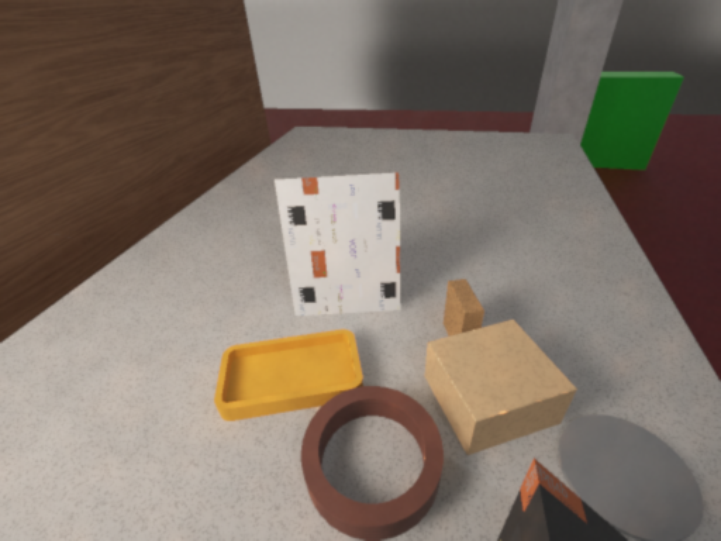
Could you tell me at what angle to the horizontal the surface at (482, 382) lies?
0 deg
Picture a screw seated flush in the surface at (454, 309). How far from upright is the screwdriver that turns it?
89 deg
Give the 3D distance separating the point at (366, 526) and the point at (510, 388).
13 cm
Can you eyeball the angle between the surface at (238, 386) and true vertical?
90 deg
